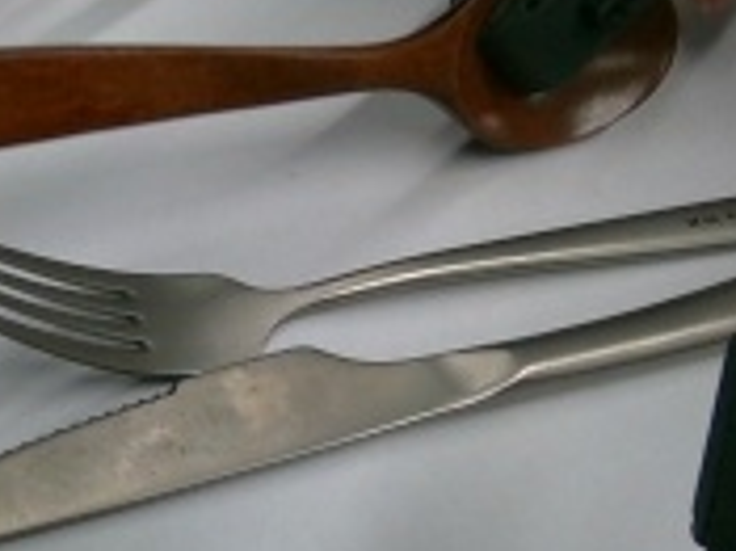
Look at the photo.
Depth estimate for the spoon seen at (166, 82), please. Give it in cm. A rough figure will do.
approximately 16 cm

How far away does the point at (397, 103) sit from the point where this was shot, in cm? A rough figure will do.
approximately 23 cm

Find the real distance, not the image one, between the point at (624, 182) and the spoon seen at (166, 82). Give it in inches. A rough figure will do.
approximately 5 in

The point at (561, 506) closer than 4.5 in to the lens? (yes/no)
no

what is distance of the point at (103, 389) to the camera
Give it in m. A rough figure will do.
approximately 0.15 m

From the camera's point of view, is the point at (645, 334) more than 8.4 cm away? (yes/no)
yes

